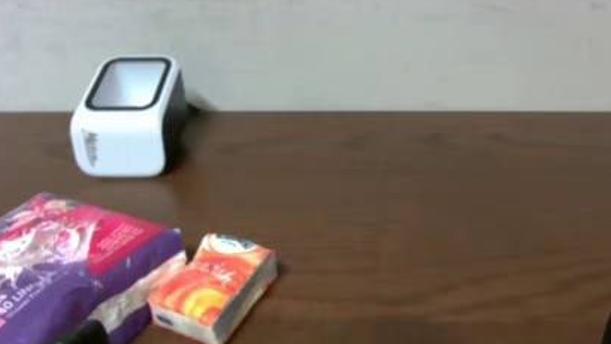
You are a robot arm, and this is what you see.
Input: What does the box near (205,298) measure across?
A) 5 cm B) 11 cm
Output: A) 5 cm
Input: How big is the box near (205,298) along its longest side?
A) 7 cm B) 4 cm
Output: A) 7 cm
